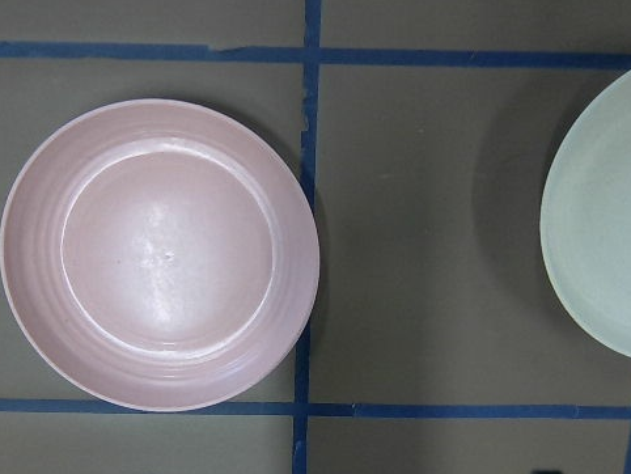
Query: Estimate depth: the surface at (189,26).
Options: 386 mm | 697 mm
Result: 386 mm
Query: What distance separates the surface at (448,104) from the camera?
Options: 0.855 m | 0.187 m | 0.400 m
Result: 0.400 m
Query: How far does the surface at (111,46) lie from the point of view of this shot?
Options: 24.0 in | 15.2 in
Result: 15.2 in
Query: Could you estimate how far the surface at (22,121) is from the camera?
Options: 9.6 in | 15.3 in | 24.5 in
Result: 15.3 in
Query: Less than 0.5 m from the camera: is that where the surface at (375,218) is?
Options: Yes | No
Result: Yes
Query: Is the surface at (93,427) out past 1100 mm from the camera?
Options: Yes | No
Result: No
